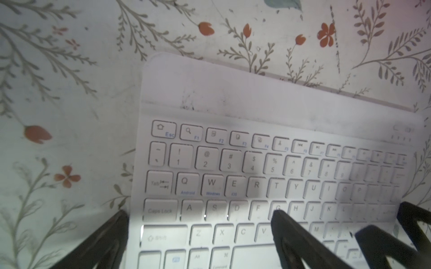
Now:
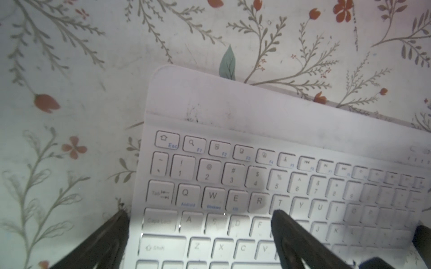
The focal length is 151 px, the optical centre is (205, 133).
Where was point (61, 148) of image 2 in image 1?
[54, 177]
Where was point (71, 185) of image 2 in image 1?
[65, 214]
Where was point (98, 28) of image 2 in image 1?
[89, 58]
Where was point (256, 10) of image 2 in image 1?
[246, 37]
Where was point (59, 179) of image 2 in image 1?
[52, 208]
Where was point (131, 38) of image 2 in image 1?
[123, 67]
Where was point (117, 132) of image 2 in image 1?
[111, 159]
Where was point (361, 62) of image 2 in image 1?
[343, 83]
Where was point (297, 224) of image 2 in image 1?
on the gripper
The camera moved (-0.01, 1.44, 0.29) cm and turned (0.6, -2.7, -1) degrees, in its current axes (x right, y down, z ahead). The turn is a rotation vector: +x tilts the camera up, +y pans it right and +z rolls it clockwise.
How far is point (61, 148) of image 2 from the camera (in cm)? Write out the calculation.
Match in image 1: (54, 177)
Lens distortion: small
Without the rotation = (54, 177) rotated by (-0.6, 2.7, 1) degrees = (66, 174)
Disparity in y = 174 - 148 = 26 px
Pixels from centre = 174 - 133 = 41 px
Depth = (focal length * move down - pixels from centre * move ahead) / disparity = (151 * 1.44 - 41 * 0.29) / 26 = (217.44 - 11.89) / 26 = 205.55 / 26 = 7.9 cm
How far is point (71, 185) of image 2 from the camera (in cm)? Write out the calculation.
Match in image 1: (65, 214)
Lens distortion: small
Without the rotation = (65, 214) rotated by (-0.6, 2.7, 1) degrees = (76, 210)
Disparity in y = 210 - 185 = 25 px
Pixels from centre = 210 - 133 = 77 px
Depth = (focal length * move down - pixels from centre * move ahead) / disparity = (151 * 1.44 - 77 * 0.29) / 25 = (217.44 - 22.33) / 25 = 195.11 / 25 = 7.8 cm
